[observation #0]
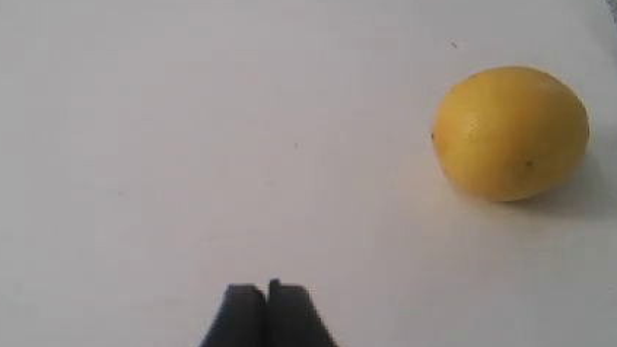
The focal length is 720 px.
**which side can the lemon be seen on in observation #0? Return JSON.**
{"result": "right"}

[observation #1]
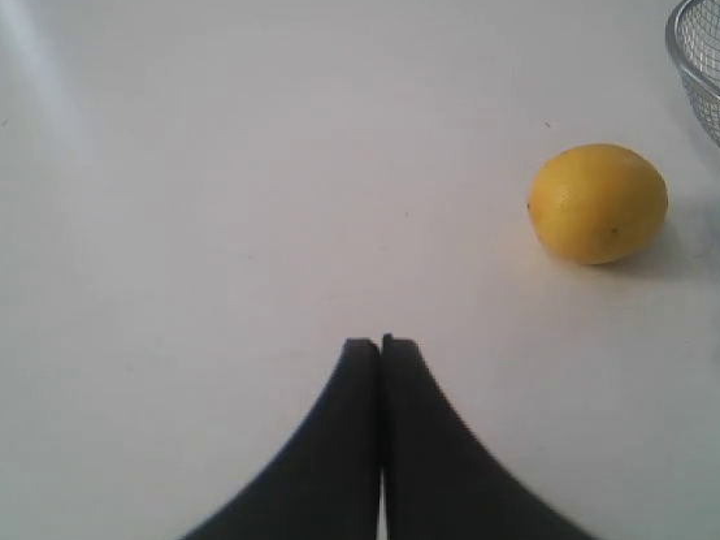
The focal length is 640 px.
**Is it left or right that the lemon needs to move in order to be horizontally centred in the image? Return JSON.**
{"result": "left"}

